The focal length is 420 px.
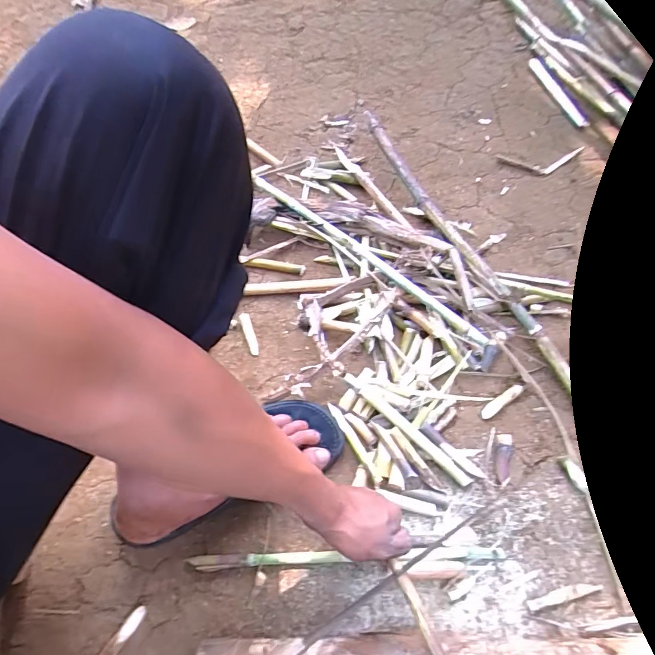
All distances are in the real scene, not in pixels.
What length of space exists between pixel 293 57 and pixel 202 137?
863mm

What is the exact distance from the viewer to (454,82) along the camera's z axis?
884 millimetres

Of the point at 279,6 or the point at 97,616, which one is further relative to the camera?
the point at 279,6

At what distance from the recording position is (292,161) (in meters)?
0.795

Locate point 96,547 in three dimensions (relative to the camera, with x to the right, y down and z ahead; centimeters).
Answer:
(-27.5, 26.3, 50.8)

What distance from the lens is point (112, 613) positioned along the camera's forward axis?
47.5 centimetres

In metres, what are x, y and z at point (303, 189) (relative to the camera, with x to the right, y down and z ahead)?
(-0.043, -0.252, 0.778)

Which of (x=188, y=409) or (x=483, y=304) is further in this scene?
(x=483, y=304)

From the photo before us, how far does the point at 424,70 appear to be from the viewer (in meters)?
0.905

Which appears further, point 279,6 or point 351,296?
point 279,6

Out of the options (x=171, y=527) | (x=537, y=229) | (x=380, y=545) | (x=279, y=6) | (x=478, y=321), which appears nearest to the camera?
(x=380, y=545)

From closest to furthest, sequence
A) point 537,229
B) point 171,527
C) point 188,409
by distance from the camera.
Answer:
point 188,409, point 171,527, point 537,229

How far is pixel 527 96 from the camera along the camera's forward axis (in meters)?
0.848

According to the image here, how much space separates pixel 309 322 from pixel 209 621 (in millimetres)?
375

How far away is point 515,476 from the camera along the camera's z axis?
52.3cm

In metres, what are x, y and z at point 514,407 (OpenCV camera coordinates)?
(0.250, 0.107, 0.569)

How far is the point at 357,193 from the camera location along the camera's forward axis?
0.750 m

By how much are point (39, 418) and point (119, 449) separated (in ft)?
0.172

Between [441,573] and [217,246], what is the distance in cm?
42.4

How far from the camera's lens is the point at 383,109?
2.823ft

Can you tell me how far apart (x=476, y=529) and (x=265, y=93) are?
890 millimetres

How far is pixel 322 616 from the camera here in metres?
0.471

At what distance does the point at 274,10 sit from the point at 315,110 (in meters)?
0.367
